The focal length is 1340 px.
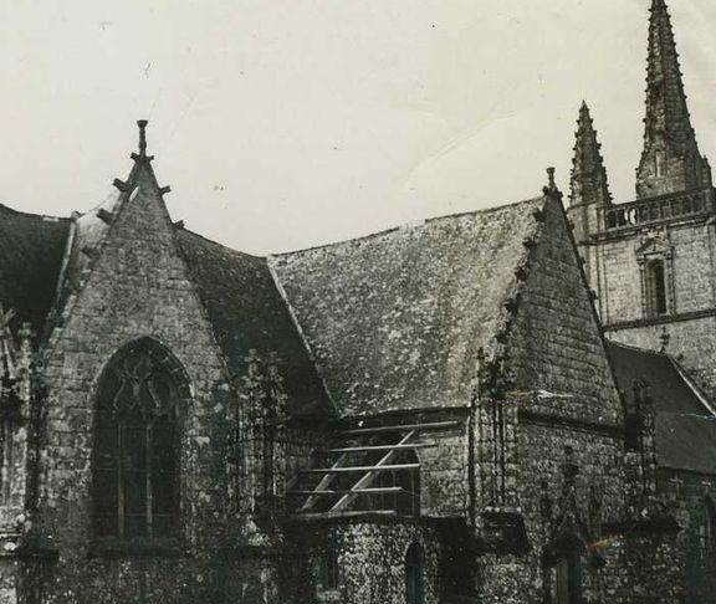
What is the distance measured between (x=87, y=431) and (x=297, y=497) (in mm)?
5632

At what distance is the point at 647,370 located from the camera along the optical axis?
164ft

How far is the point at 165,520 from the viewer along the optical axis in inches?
1130

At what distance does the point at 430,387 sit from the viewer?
32144 mm

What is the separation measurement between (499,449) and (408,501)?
113 inches

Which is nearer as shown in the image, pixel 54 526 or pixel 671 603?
pixel 54 526

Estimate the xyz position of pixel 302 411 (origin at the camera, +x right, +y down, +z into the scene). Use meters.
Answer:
(-1.33, 2.65, 32.12)

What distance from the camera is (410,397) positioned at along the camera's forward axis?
106ft

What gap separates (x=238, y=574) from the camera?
28609 millimetres

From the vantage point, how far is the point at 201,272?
33.5 m

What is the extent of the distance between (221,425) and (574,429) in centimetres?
918

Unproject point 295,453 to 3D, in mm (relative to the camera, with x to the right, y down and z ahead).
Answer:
(-1497, 3604, 31797)

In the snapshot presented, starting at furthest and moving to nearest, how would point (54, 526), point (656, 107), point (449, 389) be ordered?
point (656, 107), point (449, 389), point (54, 526)

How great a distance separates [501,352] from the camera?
30995 millimetres

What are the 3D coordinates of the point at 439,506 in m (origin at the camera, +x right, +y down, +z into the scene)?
(1.88, 4.72, 30.87)

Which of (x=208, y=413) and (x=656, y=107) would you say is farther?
(x=656, y=107)

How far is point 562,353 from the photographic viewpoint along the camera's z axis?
3340 centimetres

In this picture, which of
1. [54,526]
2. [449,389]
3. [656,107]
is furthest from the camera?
[656,107]

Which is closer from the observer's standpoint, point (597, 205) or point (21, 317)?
point (21, 317)

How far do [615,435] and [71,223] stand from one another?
14823 millimetres

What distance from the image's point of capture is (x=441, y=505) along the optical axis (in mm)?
30855

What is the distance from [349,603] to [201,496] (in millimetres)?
3941

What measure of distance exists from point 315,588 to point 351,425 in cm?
505
